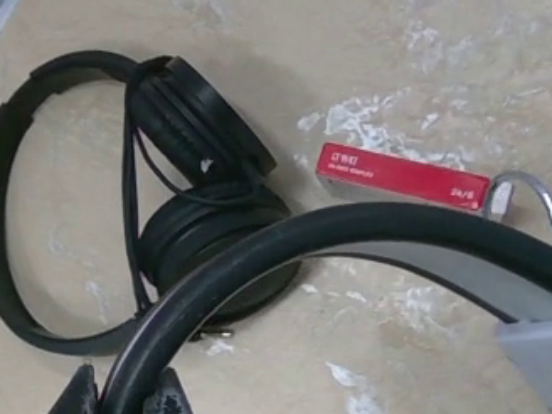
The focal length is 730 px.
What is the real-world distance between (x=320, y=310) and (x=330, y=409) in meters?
0.04

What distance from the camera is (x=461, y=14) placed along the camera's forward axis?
1.141ft

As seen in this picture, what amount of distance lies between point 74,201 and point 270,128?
11.2 centimetres

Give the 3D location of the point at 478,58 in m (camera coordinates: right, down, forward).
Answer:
(0.088, -0.065, 0.343)

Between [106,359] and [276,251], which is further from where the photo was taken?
[106,359]

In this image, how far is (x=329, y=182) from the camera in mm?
323

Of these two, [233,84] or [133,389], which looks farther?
[233,84]

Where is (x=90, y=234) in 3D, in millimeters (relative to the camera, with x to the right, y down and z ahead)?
(-99, 15, 375)

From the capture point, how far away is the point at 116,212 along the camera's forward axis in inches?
14.69

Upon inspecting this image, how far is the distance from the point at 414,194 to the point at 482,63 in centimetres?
8.1

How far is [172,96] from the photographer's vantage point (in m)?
0.31

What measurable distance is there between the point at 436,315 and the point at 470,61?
11.4 cm

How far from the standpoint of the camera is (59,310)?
371 millimetres

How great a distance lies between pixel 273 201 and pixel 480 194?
0.08 m

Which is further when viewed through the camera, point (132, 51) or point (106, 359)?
point (132, 51)

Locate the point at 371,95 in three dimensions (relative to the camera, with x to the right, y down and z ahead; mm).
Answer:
(42, -51, 351)

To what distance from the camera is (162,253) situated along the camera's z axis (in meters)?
0.29

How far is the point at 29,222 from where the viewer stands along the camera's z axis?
385mm

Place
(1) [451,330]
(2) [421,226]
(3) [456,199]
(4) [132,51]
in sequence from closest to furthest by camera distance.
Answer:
(2) [421,226] → (3) [456,199] → (1) [451,330] → (4) [132,51]

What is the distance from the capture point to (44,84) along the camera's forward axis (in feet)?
1.24

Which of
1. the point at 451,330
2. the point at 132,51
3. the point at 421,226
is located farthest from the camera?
the point at 132,51

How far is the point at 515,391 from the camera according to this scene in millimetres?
313

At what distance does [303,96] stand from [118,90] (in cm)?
10.1
